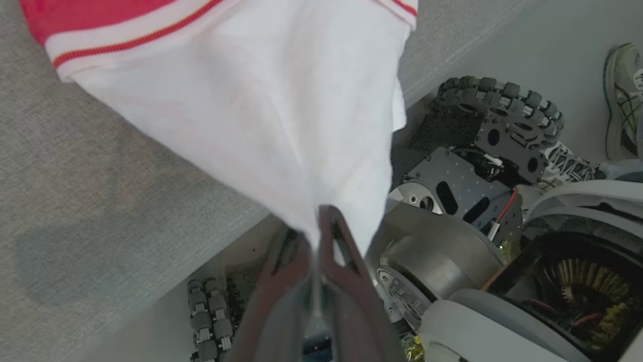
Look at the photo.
1. Where along the depth axis is the spot at 136,200, counting from the camera? [centimetres] Just the number.
19.8
2. If you measured straight from the spot at 3,23 to the spot at 147,173 with a ruler, what would you get? [centimetres] Just the number.
8.7
3. Looking at this photo, what's the depth of the spot at 33,272? [centimetres] Just the number.
18.0
4. I'd like to know which is nearer the camera: the spot at 145,288 or the spot at 29,163.
spot at 29,163
5. farther from camera: the spot at 116,231 or the spot at 3,23?
spot at 116,231
6. Give me the depth of the spot at 147,173. [centimetres] Just the number.
19.8
